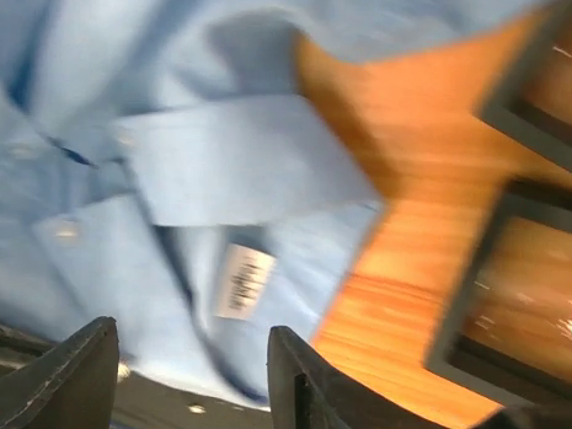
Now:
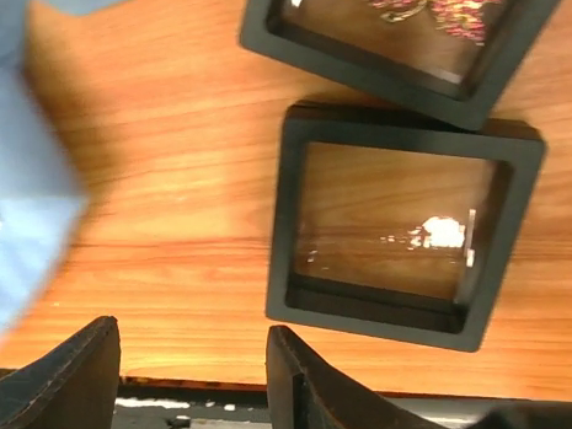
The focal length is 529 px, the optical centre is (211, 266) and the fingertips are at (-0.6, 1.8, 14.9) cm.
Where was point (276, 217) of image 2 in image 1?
[458, 276]
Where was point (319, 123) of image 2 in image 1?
[529, 201]
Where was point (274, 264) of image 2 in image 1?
[446, 320]
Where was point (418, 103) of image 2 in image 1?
out of view
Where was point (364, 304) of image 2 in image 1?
[521, 381]
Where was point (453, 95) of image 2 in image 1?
out of view
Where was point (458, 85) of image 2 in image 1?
out of view
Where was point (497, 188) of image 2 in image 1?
out of view
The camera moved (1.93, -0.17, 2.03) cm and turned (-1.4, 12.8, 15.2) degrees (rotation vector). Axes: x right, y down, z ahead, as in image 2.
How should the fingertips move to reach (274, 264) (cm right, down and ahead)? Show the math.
Match in image 1: (446, 320)
Lens distortion: small
With the camera's turn undone = (446, 320) rotated by (1.4, -12.8, -15.2) degrees = (320, 260)
Parallax in x = 320 - 274 = 46 px
Pixels from centre = 320 - 211 = 109 px
Depth = (focal length * move right - pixels from centre * move ahead) / parallax = (529 * 1.93 - 109 * 2.03) / 46 = (1020.97 - 221.27) / 46 = 799.7 / 46 = 17.4 cm
Right of the camera = (x - centre x) * depth / focal length = (274 - 211) * 17.4 / 529 = 2.1 cm
Down from the camera = (y - centre y) * depth / focal length = (264 - 266) * 17.4 / 529 = -0.1 cm
From the fingertips = (right, down, depth) - fingertips = (2.1, -0.1, 17.4) - (-0.6, 1.8, 14.9) = (2.7, -1.9, 2.5) cm
Between the fingers? no
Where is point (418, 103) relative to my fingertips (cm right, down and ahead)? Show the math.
Match in image 1: out of view, so can't triangulate
Depth: about 13.7 cm
Right of the camera = (x - centre x) * depth / focal length = (418 - 211) * 13.7 / 529 = 5.4 cm
Down from the camera = (y - centre y) * depth / focal length = (103 - 266) * 13.7 / 529 = -4.2 cm
From the fingertips = (right, down, depth) - fingertips = (5.4, -4.2, 13.7) - (-0.6, 1.8, 14.9) = (6.0, -6.0, -1.2) cm
Between the fingers? no
